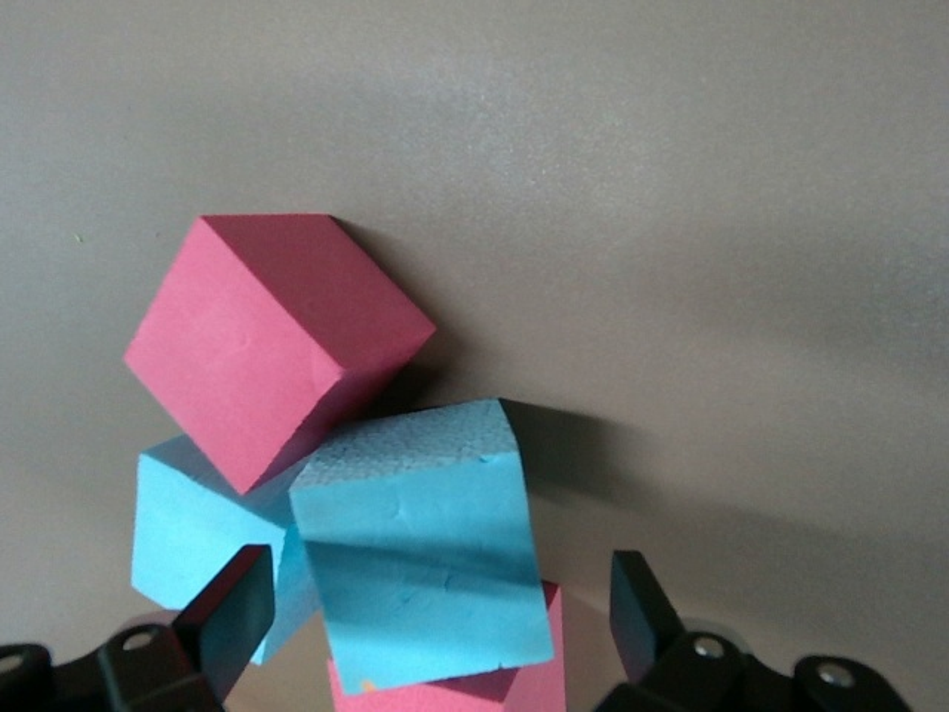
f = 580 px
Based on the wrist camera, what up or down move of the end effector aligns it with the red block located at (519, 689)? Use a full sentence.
In the wrist camera image, the vertical offset of the red block located at (519, 689) from the gripper's pointing line is 0.036 m down.
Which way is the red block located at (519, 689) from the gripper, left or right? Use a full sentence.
To grasp the red block located at (519, 689), the jaws have to slide right.
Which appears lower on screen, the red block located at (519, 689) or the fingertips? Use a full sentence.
In the picture, the red block located at (519, 689) appears lower than the fingertips.
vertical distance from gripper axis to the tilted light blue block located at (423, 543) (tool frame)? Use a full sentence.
The gripper's vertical error to the tilted light blue block located at (423, 543), expressed in its own frame, is 0.017 m up.
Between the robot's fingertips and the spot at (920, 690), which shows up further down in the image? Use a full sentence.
In the image, the spot at (920, 690) appears further down.
